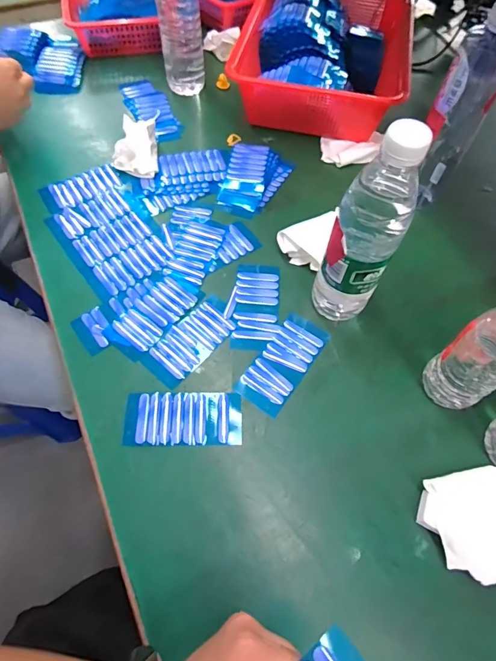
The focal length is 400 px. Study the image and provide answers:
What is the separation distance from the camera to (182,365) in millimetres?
439

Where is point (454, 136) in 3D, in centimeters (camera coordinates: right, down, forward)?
(24.7, -23.1, 47.1)

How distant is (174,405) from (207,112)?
539 mm

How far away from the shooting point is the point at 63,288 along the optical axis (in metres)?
0.476

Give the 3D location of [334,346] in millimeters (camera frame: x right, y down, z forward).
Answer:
(100, 18, 453)

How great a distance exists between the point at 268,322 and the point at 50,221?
324 mm

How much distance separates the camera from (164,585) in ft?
1.132

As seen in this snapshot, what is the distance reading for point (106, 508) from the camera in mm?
365

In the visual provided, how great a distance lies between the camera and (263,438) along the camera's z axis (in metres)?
0.404

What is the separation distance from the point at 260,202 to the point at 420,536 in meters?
0.436

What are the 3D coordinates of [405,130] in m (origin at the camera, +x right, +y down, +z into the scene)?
(0.115, -0.146, 0.289)

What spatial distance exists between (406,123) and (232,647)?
0.368 meters

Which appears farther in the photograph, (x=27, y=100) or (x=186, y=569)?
(x=27, y=100)

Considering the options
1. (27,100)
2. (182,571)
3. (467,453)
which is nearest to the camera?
(182,571)

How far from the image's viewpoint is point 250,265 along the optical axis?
503mm

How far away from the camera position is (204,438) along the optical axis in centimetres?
40.2

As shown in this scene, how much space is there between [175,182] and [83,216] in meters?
0.135

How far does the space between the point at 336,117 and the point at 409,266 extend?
25.6 centimetres

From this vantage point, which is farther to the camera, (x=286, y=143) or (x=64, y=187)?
(x=286, y=143)

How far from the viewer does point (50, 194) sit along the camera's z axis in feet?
1.785

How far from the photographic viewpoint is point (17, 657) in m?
0.280

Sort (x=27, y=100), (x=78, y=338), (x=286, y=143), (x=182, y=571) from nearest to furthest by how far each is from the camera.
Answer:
(x=182, y=571)
(x=78, y=338)
(x=27, y=100)
(x=286, y=143)

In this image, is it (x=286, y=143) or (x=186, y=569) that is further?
(x=286, y=143)
